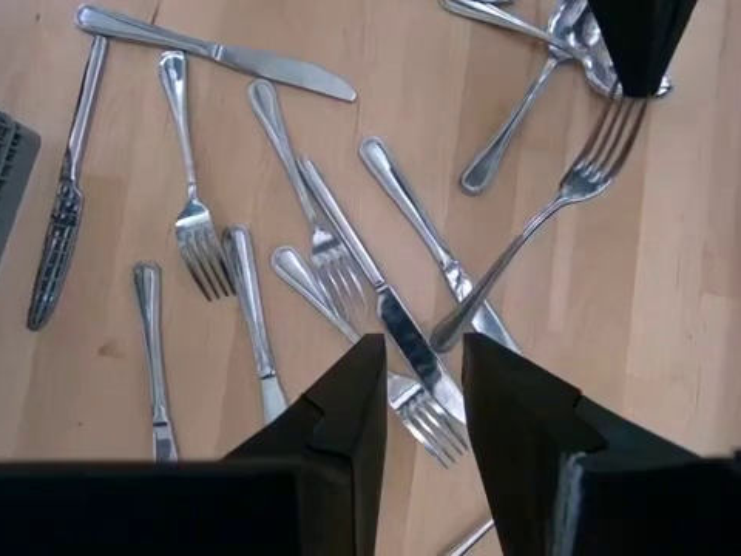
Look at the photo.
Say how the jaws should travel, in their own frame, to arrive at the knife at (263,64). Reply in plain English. It's 9.4 cm to the left, 7.3 cm up and 31.3 cm forward.
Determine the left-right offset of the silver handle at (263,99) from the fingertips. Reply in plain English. Around 9.3 cm to the left.
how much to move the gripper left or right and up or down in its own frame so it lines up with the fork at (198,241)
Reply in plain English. The sideways and vertical offset from the gripper's axis to the fork at (198,241) is 13.6 cm to the left and 4.7 cm down.
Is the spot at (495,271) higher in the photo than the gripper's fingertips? Yes.
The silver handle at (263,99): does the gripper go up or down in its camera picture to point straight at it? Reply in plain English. It's up.
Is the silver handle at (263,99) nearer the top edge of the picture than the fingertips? Yes.
